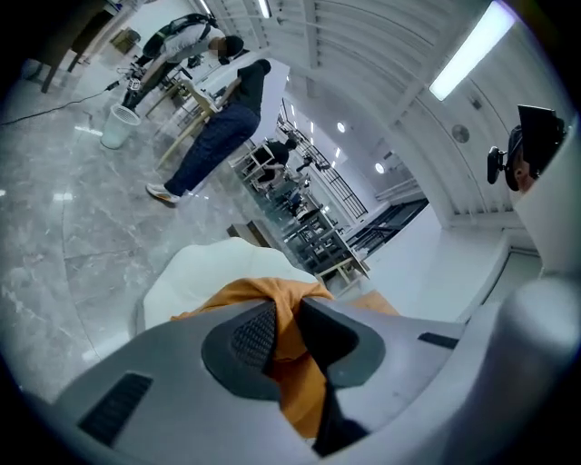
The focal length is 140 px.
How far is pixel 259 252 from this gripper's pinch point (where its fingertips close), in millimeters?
634

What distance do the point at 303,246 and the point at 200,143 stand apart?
6.755ft

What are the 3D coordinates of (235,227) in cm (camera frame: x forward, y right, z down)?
(141.4, -57.0, -3.1)

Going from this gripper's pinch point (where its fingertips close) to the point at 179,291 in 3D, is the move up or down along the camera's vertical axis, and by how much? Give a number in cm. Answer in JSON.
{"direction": "down", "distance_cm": 16.1}

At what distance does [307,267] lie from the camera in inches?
86.20

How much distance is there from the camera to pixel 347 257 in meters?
2.153

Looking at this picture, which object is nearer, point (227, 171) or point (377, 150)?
point (227, 171)

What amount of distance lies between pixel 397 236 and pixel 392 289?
1.687 m

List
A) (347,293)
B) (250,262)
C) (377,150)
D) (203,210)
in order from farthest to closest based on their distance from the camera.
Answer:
(377,150)
(347,293)
(203,210)
(250,262)

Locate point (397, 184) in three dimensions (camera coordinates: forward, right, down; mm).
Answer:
(5363, 5151, -2172)

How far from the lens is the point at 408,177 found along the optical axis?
4550 mm

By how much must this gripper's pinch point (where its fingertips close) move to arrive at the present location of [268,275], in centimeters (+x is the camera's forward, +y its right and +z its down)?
(57.1, -11.4, 18.0)

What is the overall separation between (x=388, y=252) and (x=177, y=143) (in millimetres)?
3649

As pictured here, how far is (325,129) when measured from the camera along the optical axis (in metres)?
6.355

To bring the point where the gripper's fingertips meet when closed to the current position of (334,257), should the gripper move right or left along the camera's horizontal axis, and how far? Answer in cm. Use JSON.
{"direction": "right", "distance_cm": 76.2}

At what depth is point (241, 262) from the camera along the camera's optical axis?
0.628 meters

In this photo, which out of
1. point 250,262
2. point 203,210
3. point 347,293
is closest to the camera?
point 250,262

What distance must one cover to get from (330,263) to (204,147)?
230.5 centimetres

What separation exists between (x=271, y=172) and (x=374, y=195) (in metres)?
6.358

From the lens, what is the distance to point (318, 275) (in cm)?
213.8

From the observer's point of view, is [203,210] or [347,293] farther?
[347,293]

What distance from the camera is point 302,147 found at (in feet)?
22.465

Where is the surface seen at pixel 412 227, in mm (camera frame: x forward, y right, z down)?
(2492, 2803, -65)

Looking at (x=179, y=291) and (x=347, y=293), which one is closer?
(x=179, y=291)

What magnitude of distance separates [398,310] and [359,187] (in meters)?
6.780

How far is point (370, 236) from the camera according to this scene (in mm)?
4660

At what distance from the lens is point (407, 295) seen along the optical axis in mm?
1320
